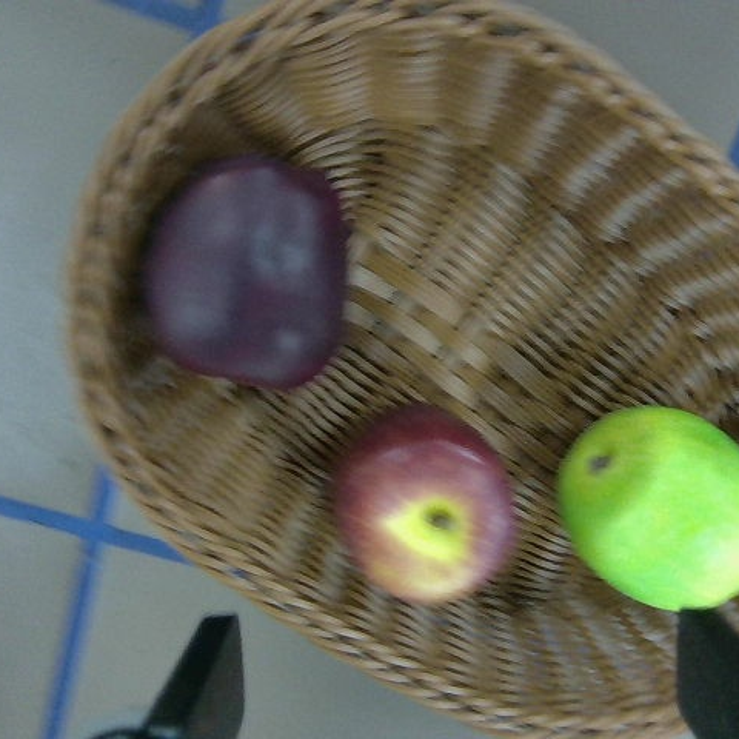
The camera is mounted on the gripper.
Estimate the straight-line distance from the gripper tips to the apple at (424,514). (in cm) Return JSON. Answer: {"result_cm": 12}
